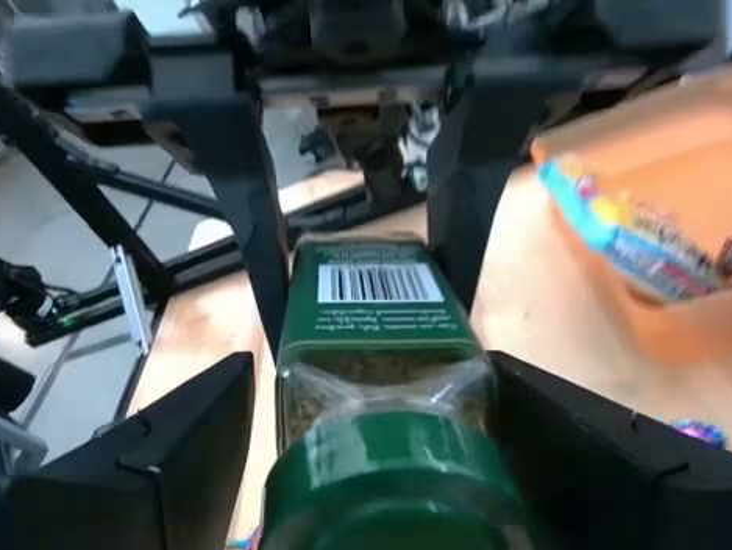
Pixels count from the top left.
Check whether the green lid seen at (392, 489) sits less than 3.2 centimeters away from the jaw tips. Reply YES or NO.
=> NO.
